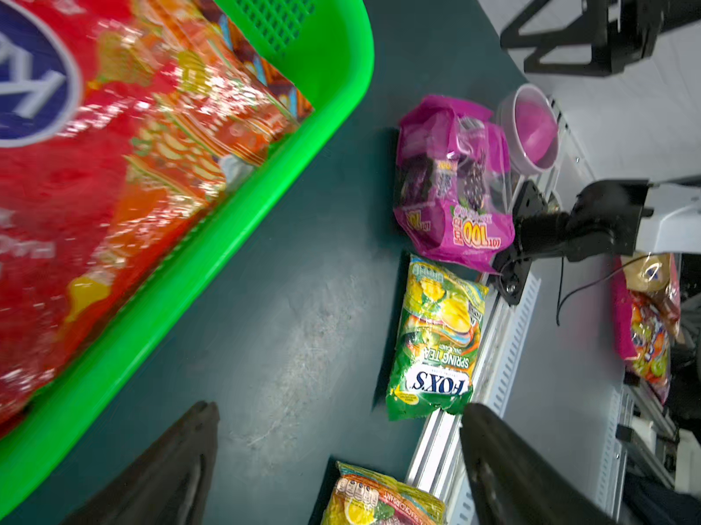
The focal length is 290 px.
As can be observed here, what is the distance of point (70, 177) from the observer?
0.12 metres

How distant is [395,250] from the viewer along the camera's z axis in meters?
0.34

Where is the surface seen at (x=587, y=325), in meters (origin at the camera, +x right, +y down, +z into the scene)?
(0.456, 0.113, 0.585)

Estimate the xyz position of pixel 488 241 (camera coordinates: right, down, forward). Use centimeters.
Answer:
(15.3, -2.2, 33.3)

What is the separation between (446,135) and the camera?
0.29 meters

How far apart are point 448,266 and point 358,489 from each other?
0.832 ft

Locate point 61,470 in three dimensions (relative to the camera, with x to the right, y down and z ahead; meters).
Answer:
(-0.183, 0.124, 0.183)

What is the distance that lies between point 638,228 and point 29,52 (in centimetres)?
52.0

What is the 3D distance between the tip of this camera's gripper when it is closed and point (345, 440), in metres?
0.23

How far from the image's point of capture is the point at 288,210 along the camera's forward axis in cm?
27.4

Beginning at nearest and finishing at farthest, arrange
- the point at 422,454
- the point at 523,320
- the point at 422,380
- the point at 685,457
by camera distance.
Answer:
the point at 422,380 → the point at 422,454 → the point at 523,320 → the point at 685,457

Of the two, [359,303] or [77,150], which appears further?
[359,303]

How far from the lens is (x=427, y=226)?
0.30 m

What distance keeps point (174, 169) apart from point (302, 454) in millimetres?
244

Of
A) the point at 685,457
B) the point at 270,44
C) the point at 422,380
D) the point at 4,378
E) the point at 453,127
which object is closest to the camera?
the point at 4,378

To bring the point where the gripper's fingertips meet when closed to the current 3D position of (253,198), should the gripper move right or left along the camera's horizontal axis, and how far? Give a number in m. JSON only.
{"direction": "left", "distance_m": 0.052}

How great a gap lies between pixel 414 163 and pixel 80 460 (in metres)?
0.35

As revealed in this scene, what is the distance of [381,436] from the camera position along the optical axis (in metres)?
0.32

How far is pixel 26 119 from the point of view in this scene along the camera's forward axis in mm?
116

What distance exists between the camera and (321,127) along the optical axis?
19.0cm

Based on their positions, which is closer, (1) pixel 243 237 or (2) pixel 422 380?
(1) pixel 243 237

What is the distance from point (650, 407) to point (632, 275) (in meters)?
0.29

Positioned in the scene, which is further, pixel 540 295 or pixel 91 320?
pixel 540 295

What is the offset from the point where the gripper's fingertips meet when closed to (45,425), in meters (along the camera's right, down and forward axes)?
(-0.119, 0.013, 0.019)

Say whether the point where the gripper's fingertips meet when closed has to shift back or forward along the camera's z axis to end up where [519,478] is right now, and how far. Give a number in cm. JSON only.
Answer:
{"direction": "back", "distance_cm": 2.8}

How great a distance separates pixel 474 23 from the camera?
17.87 inches

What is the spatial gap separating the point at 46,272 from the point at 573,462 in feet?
2.37
